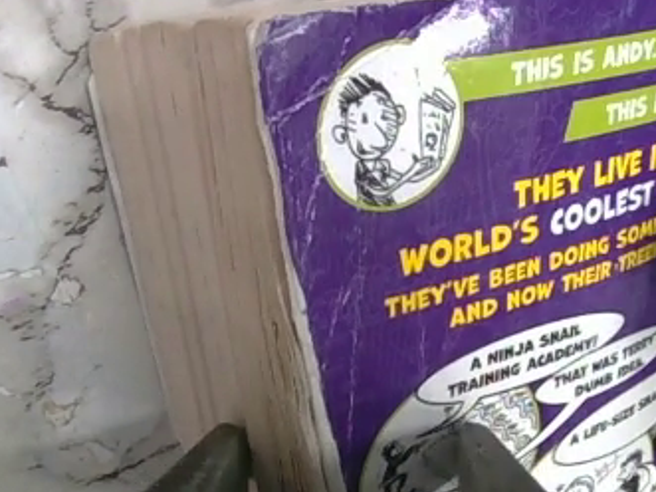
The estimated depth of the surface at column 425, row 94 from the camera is 11.8 cm.
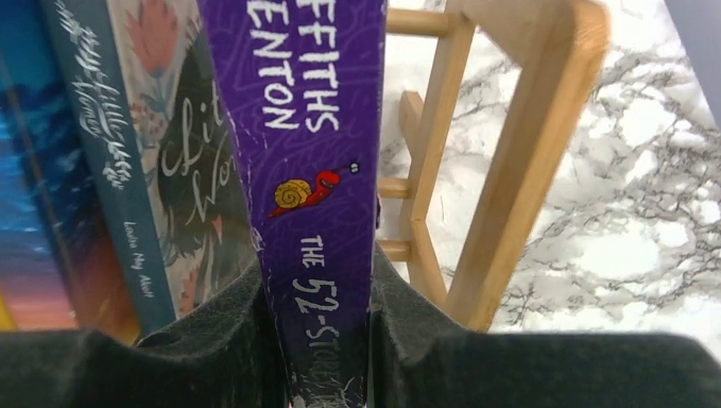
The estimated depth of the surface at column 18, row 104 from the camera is 13.0 cm.
